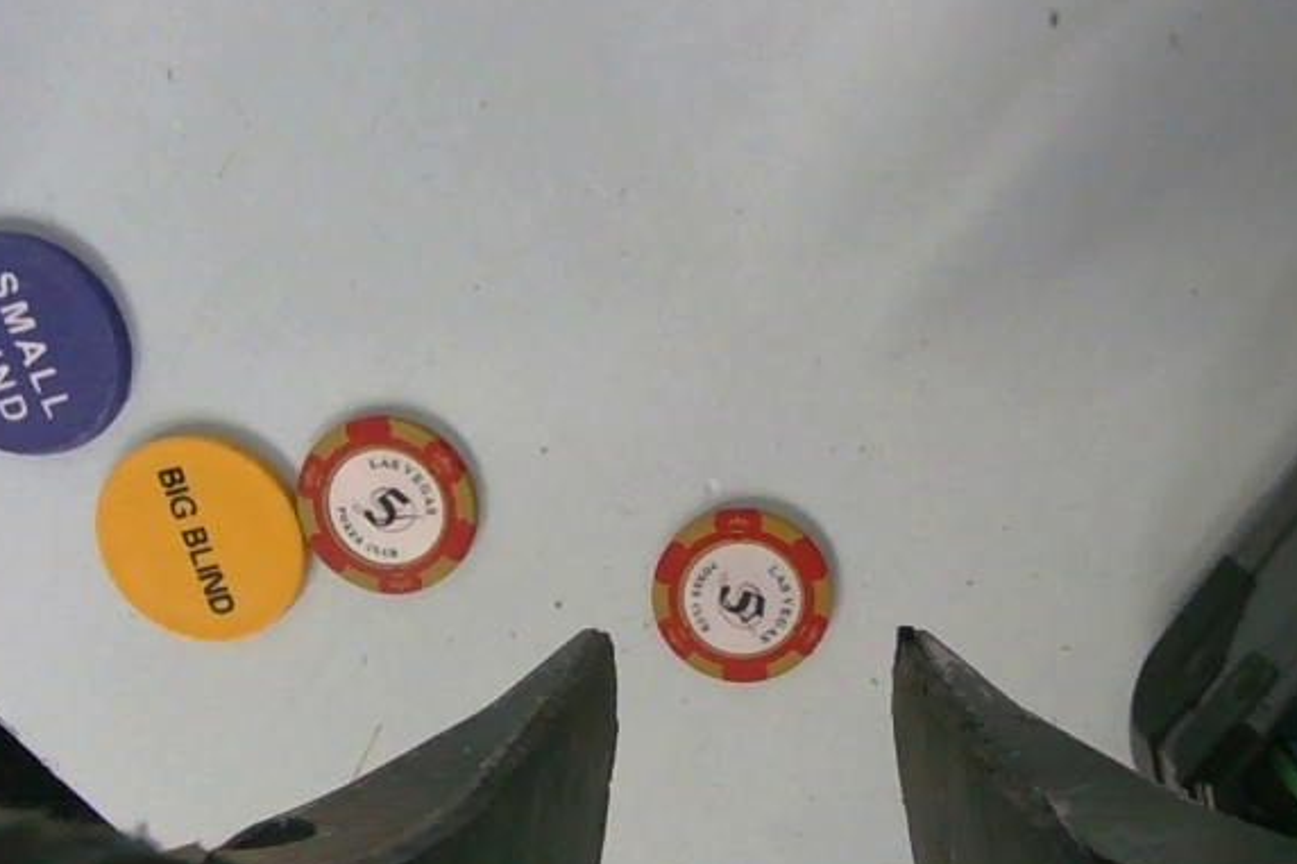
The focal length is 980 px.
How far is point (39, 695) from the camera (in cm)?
23.2
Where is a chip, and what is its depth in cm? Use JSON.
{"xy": [391, 509], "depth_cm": 21.5}
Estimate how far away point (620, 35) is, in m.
0.190
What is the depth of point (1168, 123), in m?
0.190
